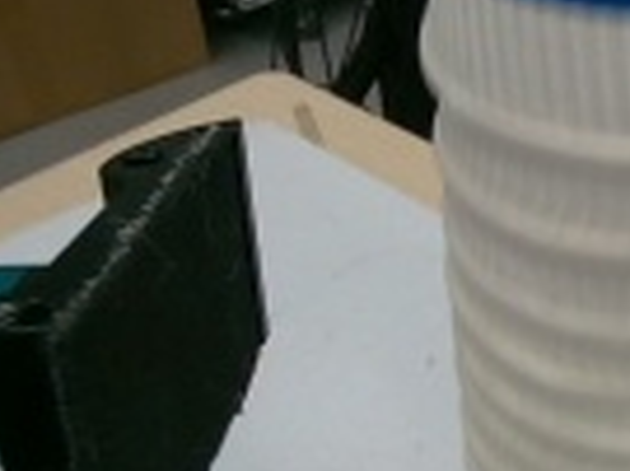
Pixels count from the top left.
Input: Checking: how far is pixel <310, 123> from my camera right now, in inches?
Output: 29.7 in
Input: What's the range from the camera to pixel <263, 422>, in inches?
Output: 20.3 in
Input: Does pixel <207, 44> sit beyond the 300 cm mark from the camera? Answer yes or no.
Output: no
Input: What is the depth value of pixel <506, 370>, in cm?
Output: 18.8 cm
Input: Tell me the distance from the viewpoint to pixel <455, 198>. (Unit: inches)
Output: 7.0 in
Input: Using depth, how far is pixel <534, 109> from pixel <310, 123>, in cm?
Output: 60.9 cm
